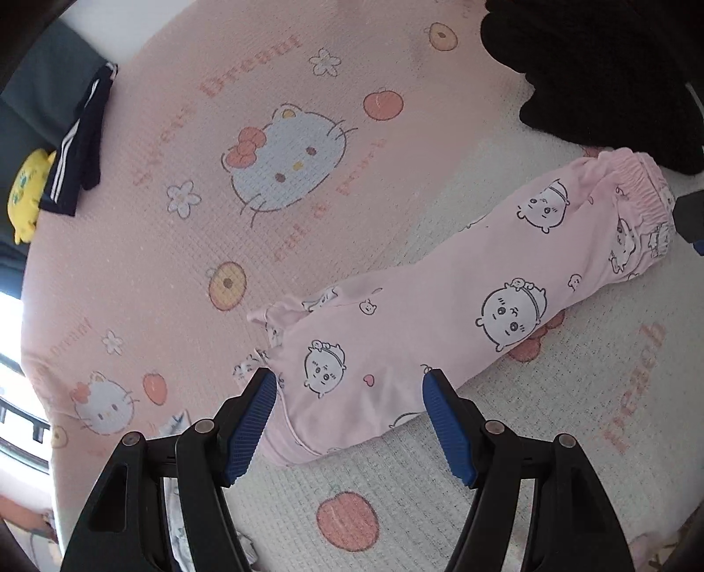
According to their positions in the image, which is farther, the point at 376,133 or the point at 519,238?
the point at 376,133

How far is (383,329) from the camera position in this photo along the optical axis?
18.1 cm

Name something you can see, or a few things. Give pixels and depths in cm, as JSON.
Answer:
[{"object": "lengthwise-doubled pink pajama pants", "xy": [440, 317], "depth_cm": 16.1}]

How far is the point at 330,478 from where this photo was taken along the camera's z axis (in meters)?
0.174

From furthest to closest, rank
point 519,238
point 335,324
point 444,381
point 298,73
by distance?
point 298,73 → point 335,324 → point 519,238 → point 444,381

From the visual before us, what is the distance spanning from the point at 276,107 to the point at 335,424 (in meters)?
0.398

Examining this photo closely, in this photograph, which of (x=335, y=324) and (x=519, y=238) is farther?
(x=335, y=324)

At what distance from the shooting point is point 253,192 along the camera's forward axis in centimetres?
32.8

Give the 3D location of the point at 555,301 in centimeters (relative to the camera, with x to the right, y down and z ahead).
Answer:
(11.7, 0.3, 12.1)

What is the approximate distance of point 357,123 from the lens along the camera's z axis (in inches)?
13.40

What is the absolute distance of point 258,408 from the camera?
93mm

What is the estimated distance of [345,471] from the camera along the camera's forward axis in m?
0.171

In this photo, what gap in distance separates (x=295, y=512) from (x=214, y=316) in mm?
264

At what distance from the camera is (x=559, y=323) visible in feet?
0.437

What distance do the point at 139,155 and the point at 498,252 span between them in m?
0.447

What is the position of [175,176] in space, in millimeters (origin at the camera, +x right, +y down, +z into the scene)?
(-243, -168, 295)

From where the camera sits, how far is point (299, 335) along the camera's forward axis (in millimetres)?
218

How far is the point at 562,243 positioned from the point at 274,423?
0.233 metres
